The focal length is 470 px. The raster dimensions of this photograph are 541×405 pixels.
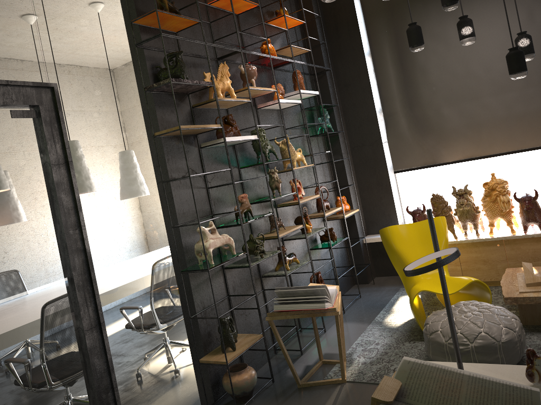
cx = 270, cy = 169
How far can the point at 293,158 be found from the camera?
184 inches

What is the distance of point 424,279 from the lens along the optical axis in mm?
4292

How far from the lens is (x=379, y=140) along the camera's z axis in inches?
233

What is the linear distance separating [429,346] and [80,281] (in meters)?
2.42

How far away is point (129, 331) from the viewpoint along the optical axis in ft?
9.89

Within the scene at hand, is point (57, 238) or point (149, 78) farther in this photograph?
point (149, 78)

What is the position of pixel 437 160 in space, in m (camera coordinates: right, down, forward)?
(1.99, -0.10, 5.59)

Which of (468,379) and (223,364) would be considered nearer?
(468,379)

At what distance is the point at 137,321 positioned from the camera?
121 inches

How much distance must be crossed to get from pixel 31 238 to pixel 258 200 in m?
2.14

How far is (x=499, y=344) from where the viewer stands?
3.06 m

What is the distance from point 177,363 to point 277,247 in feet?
4.47

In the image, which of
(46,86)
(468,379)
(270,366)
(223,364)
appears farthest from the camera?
(270,366)

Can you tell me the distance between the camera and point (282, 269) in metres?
4.32

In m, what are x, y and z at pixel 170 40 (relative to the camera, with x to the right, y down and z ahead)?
(-0.80, -1.03, 3.74)

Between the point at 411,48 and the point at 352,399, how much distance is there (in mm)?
27600

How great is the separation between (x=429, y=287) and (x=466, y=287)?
0.39 metres

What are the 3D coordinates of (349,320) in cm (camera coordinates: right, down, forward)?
(80, 154, 472)

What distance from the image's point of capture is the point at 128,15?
3.49 meters

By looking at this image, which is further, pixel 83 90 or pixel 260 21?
pixel 260 21

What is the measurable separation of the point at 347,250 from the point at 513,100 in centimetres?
258

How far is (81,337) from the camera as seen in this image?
2.75 metres

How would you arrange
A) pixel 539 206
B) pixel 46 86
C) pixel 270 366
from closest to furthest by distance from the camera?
pixel 46 86, pixel 270 366, pixel 539 206
